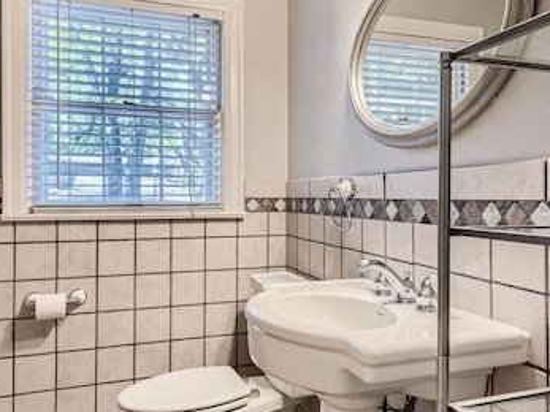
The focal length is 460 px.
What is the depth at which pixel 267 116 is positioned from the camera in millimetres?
2146

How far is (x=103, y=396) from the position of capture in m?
1.92

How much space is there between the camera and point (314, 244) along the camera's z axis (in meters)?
1.89

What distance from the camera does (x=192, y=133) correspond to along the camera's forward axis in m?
2.06

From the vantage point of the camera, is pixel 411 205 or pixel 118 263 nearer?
pixel 411 205

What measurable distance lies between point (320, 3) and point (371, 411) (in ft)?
4.88

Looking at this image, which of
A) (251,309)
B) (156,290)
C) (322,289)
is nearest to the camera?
(251,309)

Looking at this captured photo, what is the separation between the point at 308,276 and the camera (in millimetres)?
1940

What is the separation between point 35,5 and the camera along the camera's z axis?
1.84 metres

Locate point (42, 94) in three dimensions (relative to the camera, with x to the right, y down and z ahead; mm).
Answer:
(-922, -445, 1856)

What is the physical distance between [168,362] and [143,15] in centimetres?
148

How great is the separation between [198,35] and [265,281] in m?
1.12

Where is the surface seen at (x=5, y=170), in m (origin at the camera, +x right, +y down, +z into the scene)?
(-1.02, -0.14, 1.79)

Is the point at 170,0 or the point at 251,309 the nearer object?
the point at 251,309

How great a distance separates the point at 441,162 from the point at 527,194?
10.2 inches

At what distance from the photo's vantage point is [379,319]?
1.23 meters

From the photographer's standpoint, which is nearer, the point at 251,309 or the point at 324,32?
the point at 251,309

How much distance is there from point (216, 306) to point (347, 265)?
0.71 meters

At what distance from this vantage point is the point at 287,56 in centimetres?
216

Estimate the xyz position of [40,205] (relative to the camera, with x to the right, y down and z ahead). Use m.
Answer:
(-0.93, 0.00, 1.86)

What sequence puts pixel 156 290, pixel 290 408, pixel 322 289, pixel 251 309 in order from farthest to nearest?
1. pixel 156 290
2. pixel 290 408
3. pixel 322 289
4. pixel 251 309

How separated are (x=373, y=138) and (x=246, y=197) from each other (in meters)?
0.78

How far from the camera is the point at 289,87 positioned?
7.04 ft
